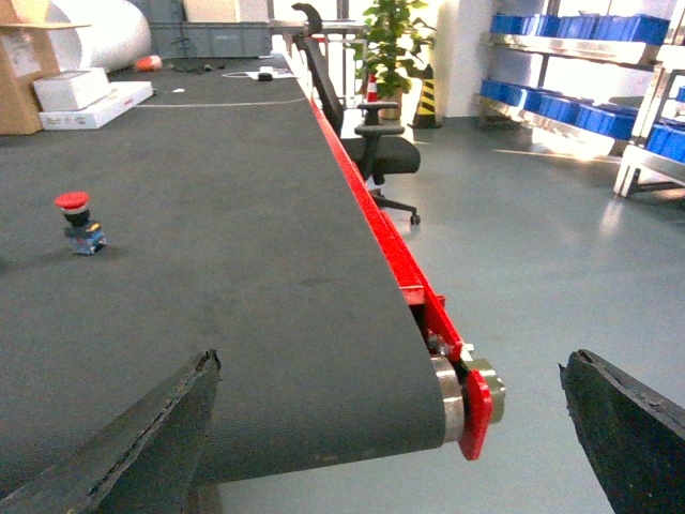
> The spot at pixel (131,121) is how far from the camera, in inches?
around 50.2in
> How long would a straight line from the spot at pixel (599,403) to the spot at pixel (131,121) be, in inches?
around 57.3in
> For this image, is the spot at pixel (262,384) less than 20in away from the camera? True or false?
true
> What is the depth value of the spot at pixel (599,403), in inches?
around 3.4in
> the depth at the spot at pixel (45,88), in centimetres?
around 112.9cm
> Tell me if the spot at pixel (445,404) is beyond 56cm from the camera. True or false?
false
